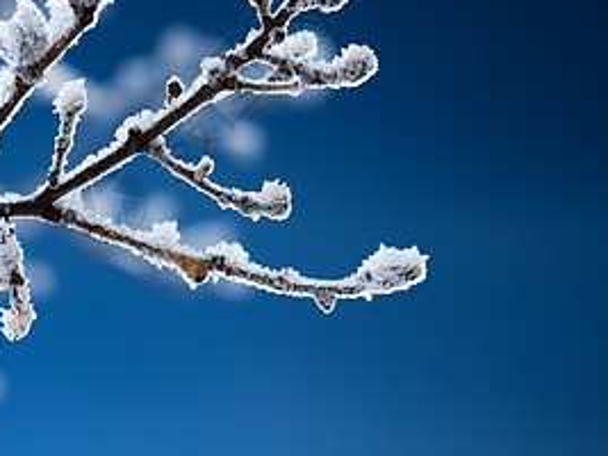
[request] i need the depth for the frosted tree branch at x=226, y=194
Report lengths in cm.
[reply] Approximately 29.5cm.
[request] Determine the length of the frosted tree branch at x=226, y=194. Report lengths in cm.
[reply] Maybe 3.4cm.
